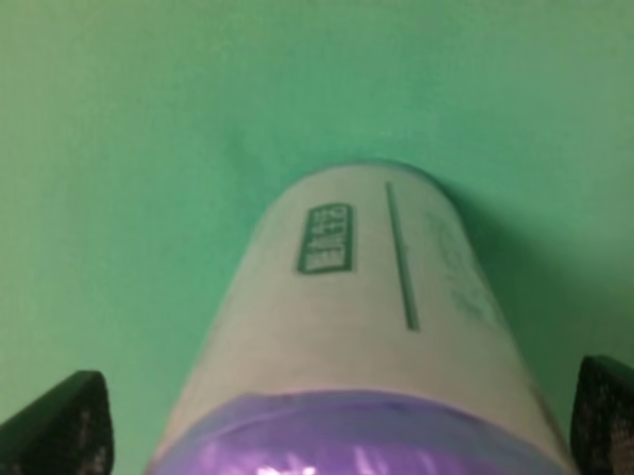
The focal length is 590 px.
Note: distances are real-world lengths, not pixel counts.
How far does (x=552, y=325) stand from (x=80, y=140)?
15.0 cm

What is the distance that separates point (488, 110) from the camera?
16.3cm

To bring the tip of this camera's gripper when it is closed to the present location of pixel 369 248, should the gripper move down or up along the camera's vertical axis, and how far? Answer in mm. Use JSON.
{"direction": "up", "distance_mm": 29}

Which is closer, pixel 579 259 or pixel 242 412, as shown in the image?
pixel 242 412

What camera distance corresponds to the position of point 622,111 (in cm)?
16.1

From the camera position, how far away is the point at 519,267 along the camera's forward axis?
7.00 inches

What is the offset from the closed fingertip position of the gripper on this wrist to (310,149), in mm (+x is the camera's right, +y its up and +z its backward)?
(-6, 57, -50)

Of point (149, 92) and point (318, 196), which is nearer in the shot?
point (318, 196)

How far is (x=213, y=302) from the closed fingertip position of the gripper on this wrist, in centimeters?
7.8

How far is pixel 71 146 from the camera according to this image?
0.17 meters

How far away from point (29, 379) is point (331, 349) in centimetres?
15.9

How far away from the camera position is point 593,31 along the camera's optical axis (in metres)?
0.15

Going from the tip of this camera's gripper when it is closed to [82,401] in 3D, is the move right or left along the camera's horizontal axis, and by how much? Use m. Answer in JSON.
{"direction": "left", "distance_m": 0.046}

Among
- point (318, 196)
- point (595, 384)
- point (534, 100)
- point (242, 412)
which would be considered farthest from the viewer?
point (534, 100)

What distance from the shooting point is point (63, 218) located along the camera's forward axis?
181 mm

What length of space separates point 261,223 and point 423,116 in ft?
0.18

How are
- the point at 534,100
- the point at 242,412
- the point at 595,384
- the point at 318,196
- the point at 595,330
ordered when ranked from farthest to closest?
the point at 595,330, the point at 534,100, the point at 318,196, the point at 595,384, the point at 242,412

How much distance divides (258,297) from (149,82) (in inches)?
3.59

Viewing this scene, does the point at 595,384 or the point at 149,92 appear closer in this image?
the point at 595,384

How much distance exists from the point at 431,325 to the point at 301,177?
9.2 cm

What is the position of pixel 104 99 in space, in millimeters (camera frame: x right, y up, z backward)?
(-59, 40, -168)

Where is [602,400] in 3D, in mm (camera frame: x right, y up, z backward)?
(55, -30, -115)

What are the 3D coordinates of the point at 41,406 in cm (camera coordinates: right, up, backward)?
(-4.7, -2.8, -10.3)

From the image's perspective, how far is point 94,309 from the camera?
0.19 meters

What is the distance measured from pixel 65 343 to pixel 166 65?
0.10 meters

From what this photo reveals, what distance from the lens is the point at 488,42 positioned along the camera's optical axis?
15.7 centimetres

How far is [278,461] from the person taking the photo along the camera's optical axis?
2.62 inches
